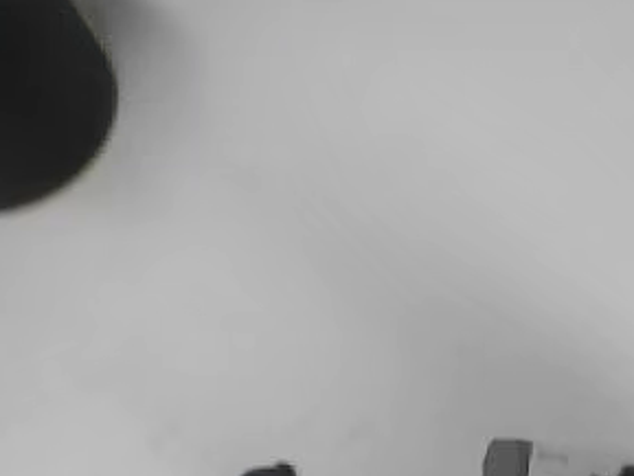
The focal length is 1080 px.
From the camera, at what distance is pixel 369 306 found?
0.32 meters

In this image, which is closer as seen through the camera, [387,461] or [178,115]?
[387,461]

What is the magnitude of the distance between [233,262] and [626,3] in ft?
0.51

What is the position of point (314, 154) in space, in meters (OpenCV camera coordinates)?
(-0.001, -0.026, 0.341)

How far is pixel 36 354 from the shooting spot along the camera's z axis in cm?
32.7

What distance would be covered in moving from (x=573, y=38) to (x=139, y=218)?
0.15 metres

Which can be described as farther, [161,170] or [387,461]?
[161,170]

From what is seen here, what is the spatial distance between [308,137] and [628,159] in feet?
0.33

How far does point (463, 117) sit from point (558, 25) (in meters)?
0.05

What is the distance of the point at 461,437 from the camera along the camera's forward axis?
1.008 feet

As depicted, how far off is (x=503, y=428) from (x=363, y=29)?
5.43 inches

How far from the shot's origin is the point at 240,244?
33.3 centimetres

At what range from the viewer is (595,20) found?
349 mm

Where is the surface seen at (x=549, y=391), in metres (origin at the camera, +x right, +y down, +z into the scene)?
(0.068, 0.045, 0.309)

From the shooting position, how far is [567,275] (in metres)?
0.32

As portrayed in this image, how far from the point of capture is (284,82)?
1.151ft

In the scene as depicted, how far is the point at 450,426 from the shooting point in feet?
1.01

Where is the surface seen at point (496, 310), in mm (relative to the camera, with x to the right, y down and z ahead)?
(54, 22, 319)

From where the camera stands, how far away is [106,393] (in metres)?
0.32
